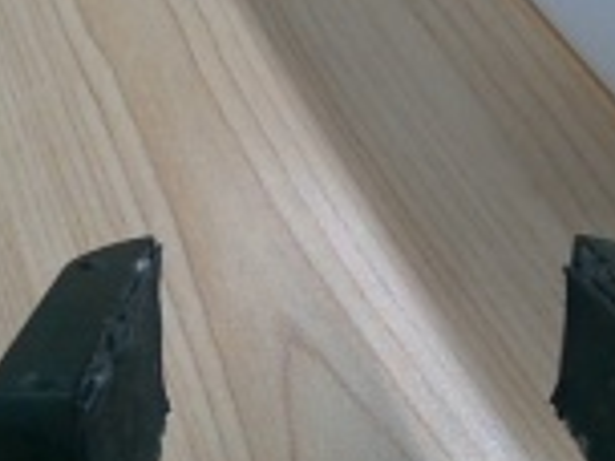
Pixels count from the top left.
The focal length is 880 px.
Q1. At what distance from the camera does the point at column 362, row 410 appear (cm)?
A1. 14.9 centimetres

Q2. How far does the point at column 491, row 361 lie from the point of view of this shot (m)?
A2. 0.153 metres

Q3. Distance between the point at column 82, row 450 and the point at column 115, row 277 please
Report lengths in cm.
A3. 2.5 centimetres

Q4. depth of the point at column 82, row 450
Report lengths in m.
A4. 0.070 metres

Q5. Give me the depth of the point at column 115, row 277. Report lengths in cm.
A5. 9.1 centimetres

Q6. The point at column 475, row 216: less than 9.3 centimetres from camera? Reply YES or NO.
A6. NO

